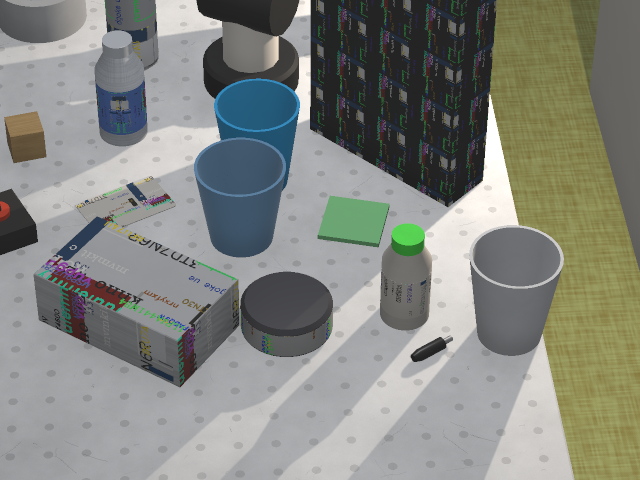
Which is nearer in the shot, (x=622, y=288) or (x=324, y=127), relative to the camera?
(x=324, y=127)

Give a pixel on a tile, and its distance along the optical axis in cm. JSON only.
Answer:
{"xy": [353, 221], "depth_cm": 199.6}

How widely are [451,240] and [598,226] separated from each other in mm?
1219

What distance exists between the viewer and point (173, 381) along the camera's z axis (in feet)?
6.013

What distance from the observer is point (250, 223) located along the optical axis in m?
1.926

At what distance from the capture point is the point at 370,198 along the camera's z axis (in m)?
2.029

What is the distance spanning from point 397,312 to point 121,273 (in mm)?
255

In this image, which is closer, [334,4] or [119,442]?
[119,442]

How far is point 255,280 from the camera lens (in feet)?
6.207

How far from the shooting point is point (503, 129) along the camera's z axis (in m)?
3.341

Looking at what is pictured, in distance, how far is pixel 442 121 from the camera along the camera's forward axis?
1.957 metres

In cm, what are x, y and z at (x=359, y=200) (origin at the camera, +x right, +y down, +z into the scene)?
(3.9, -3.9, 201.9)

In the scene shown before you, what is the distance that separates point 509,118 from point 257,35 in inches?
52.13

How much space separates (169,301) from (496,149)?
43.2 centimetres

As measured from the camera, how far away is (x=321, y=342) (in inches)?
73.46

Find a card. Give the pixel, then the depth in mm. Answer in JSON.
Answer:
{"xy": [128, 203], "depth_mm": 2020}

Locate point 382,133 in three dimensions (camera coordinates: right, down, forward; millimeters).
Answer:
(62, -106, 2030)

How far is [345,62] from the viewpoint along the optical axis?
201.3 centimetres
